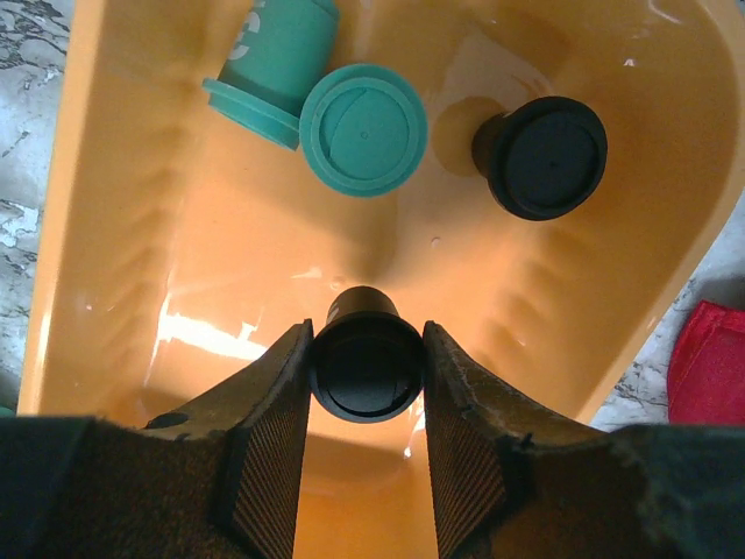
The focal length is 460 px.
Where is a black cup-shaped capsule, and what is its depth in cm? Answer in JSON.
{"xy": [539, 154], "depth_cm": 13.2}
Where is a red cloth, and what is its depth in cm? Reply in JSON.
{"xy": [707, 363], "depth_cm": 20.6}
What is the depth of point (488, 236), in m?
0.186
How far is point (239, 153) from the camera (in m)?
0.165
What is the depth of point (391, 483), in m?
0.229
